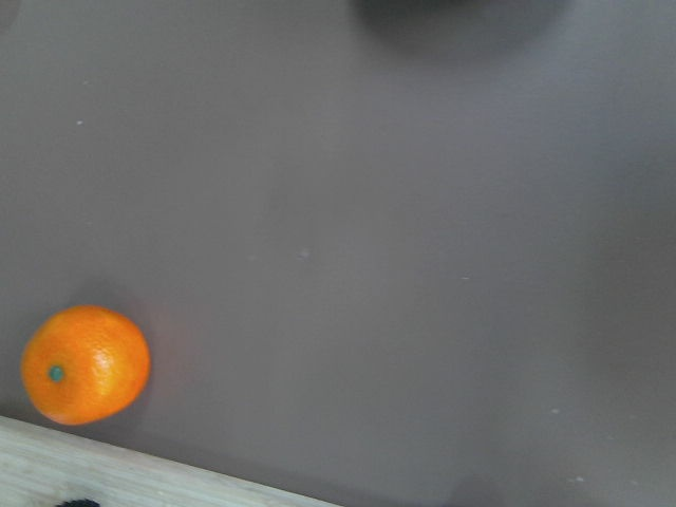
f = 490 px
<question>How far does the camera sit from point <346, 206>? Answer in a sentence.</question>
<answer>The range from the camera to point <346, 206> is 31.1 cm.</answer>
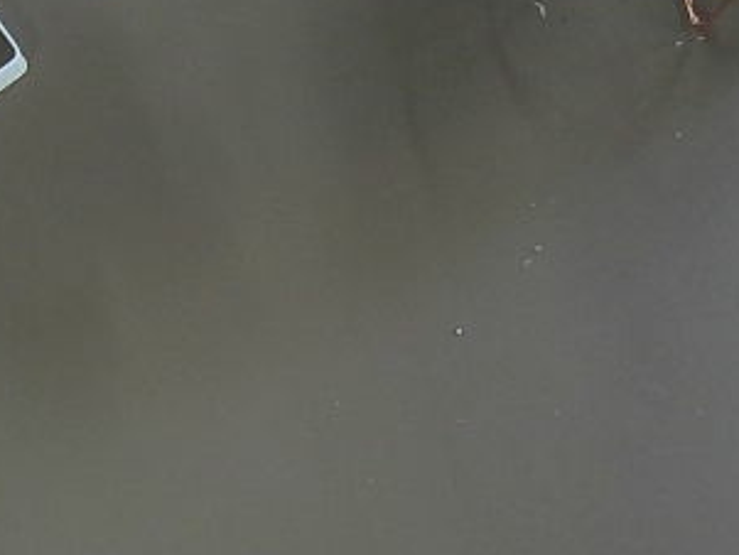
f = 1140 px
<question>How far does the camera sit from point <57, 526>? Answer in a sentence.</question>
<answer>The range from the camera to point <57, 526> is 46.2 cm.</answer>
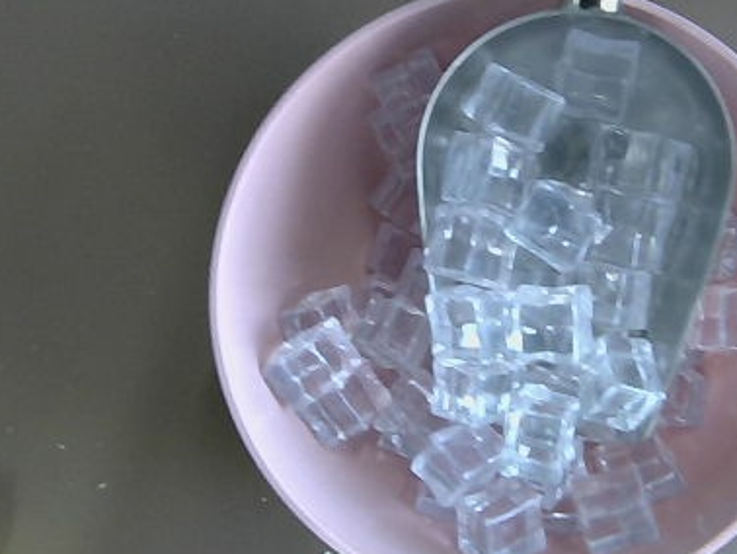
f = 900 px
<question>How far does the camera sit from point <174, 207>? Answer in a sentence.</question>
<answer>The range from the camera to point <174, 207> is 39.0 cm.</answer>
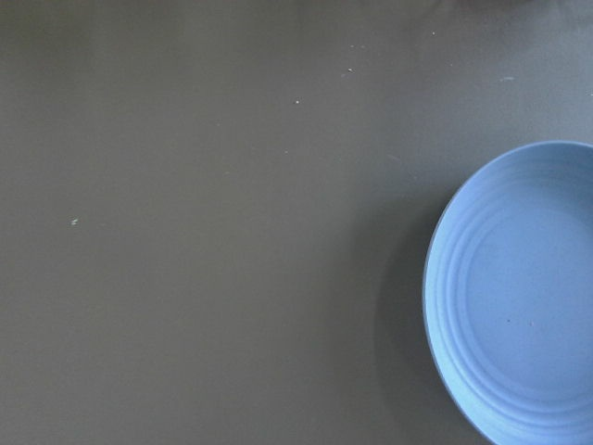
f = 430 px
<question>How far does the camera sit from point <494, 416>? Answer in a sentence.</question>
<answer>The range from the camera to point <494, 416> is 29.3 cm.</answer>
